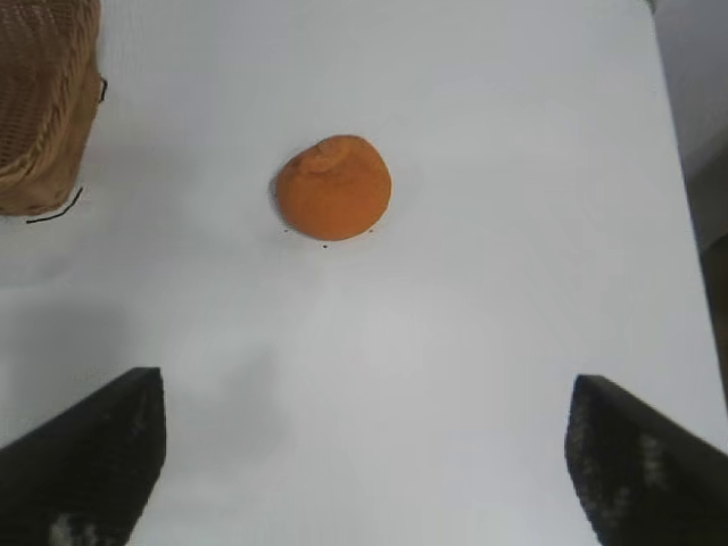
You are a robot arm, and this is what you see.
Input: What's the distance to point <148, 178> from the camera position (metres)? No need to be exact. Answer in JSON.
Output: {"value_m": 0.48}
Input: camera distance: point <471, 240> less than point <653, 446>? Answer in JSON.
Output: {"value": false}
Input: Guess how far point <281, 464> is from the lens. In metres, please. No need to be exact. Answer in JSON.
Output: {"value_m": 0.39}
